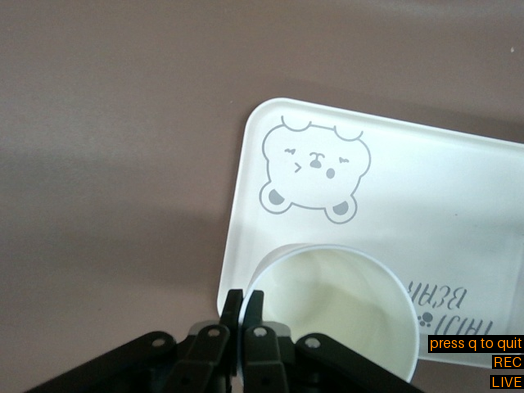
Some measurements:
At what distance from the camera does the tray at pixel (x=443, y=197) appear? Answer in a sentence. The depth of the tray at pixel (x=443, y=197) is 30.5 cm.
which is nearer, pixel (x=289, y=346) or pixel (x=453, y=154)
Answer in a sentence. Looking at pixel (x=289, y=346) and pixel (x=453, y=154), what sits nearer the lens is pixel (x=289, y=346).
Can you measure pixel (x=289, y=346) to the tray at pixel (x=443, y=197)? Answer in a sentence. Pixel (x=289, y=346) and the tray at pixel (x=443, y=197) sit about 25.6 cm from each other.
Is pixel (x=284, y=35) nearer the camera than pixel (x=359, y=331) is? No
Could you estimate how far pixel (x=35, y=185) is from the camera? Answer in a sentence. The distance between the lens and pixel (x=35, y=185) is 28.4 cm.
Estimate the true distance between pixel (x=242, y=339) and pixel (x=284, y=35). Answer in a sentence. A string stretched from pixel (x=242, y=339) to pixel (x=284, y=35) would measure 26.3 cm.
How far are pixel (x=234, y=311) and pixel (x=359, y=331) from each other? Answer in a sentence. A straight line from pixel (x=234, y=311) to pixel (x=359, y=331) would be 8.5 cm long.
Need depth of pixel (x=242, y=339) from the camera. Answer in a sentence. From the lens, pixel (x=242, y=339) is about 12.8 cm away.
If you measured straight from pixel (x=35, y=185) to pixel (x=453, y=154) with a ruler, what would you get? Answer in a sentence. The Euclidean distance from pixel (x=35, y=185) to pixel (x=453, y=154) measures 38.9 cm.
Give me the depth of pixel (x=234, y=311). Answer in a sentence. The range from the camera to pixel (x=234, y=311) is 13.7 cm.
